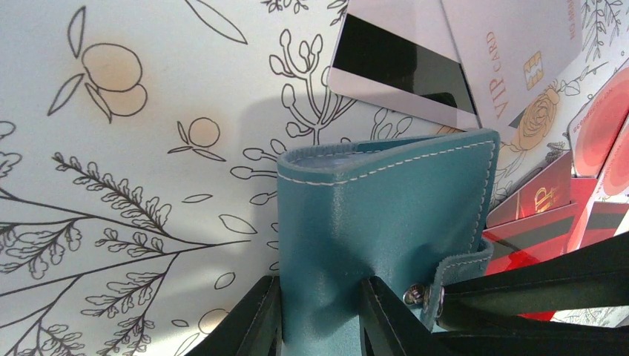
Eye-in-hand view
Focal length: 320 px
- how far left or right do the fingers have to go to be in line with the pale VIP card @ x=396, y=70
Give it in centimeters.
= 2.0 to the right
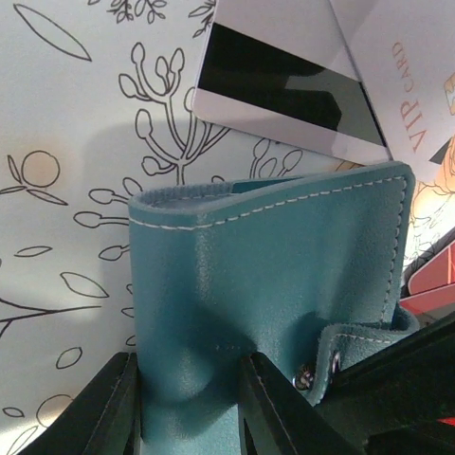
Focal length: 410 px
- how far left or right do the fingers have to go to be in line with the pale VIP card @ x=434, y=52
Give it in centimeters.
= 6.3 to the right
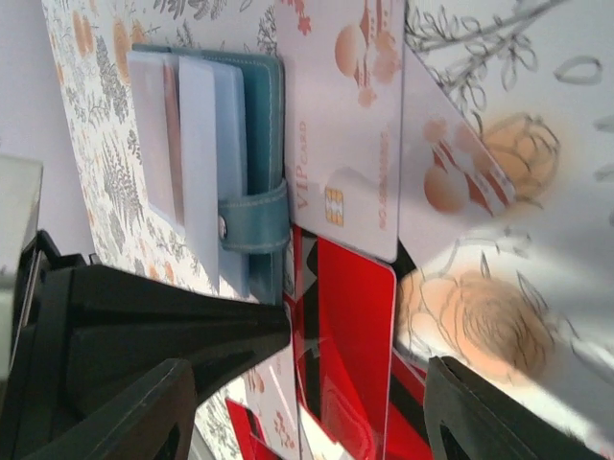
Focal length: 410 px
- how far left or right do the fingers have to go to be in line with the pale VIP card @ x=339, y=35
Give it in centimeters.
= 0.6 to the right
